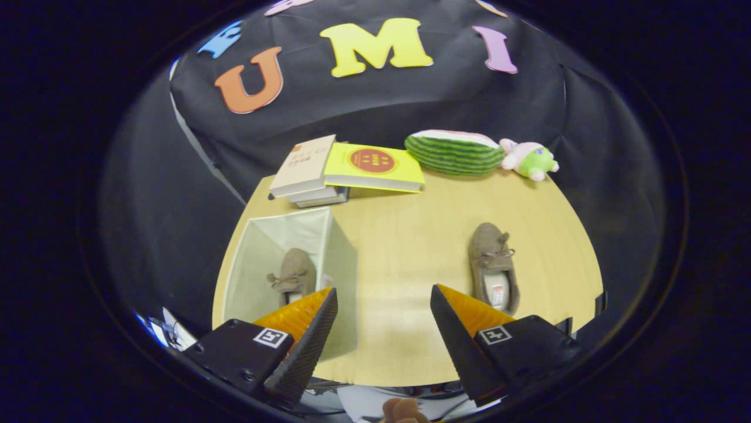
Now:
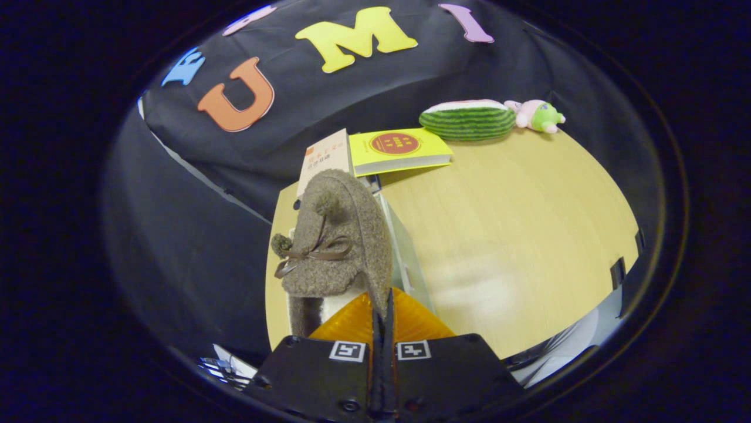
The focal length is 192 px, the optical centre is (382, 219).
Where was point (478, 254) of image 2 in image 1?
[413, 283]
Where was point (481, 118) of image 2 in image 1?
[463, 152]
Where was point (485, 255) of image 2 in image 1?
[419, 286]
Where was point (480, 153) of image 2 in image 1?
[454, 186]
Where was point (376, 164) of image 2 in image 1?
[346, 177]
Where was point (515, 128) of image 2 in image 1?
[499, 169]
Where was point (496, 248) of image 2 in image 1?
[432, 281]
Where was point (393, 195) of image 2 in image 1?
[354, 210]
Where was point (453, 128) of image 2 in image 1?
[433, 158]
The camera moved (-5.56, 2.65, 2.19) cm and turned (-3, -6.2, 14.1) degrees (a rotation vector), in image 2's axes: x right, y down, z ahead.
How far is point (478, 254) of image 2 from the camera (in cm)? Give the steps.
Same point in image 1: (413, 283)
Lens distortion: too large to triangulate
Depth ≈ 34.4 cm
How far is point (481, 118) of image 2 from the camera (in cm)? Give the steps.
Same point in image 1: (463, 152)
Lens distortion: too large to triangulate
Depth ≈ 39.5 cm
